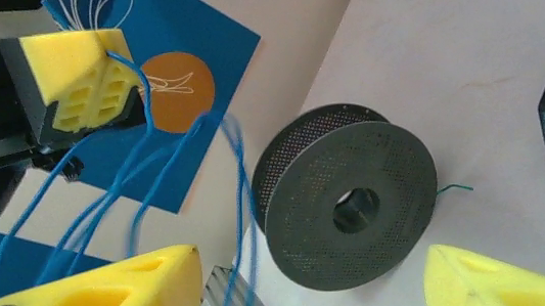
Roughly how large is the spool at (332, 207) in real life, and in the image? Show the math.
Physical size: about 19.0 cm
Endpoints: (287, 276), (389, 123)
Size in the image = sqrt((389 - 287)^2 + (276 - 123)^2) = 184 px
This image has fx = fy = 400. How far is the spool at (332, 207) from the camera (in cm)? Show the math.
Depth = focal length * physical size / size in the image = 400 * 19.0 / 184 = 41.3 cm
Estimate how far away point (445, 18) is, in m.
0.60
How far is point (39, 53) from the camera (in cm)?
18.9
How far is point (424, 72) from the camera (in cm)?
59.0
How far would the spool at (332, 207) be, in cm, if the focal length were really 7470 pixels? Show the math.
Depth = focal length * physical size / size in the image = 7470 * 19.0 / 184 = 771.4 cm
